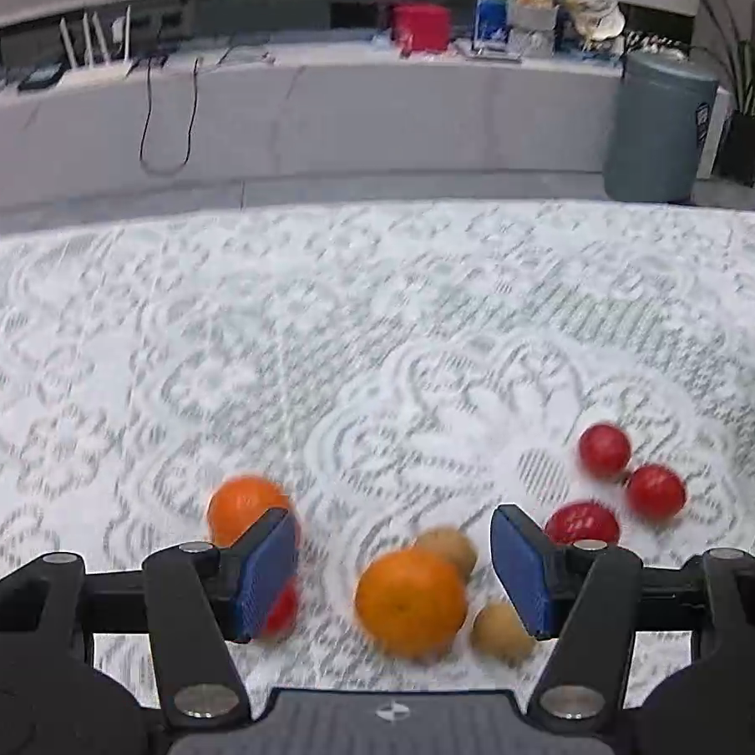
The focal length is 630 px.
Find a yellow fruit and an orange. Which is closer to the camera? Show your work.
Yellow fruit: at (446, 543), depth ≈ 26.8 cm
Orange: at (409, 595), depth ≈ 23.2 cm
Depths: 23.2 < 26.8
Closer: orange
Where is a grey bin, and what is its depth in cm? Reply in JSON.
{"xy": [664, 98], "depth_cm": 132.0}
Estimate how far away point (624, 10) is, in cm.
161.0
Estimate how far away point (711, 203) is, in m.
1.610
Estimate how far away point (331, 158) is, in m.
1.543
